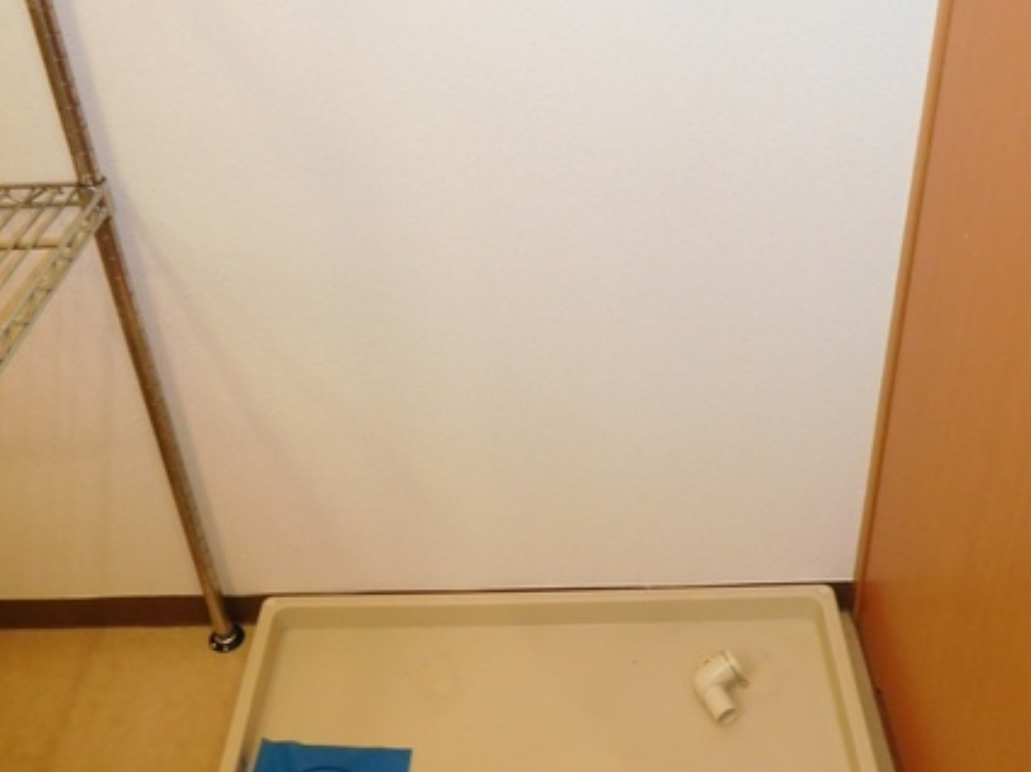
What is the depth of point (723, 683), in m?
1.46
